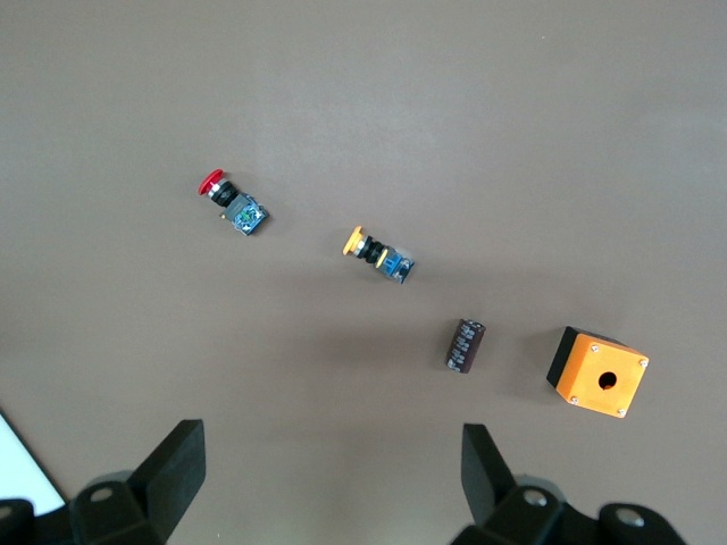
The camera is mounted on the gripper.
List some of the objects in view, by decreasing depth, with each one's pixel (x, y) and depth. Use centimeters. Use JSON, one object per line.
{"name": "black cylindrical capacitor", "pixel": [467, 338], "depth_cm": 52.7}
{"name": "yellow push button switch", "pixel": [588, 370], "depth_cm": 49.4}

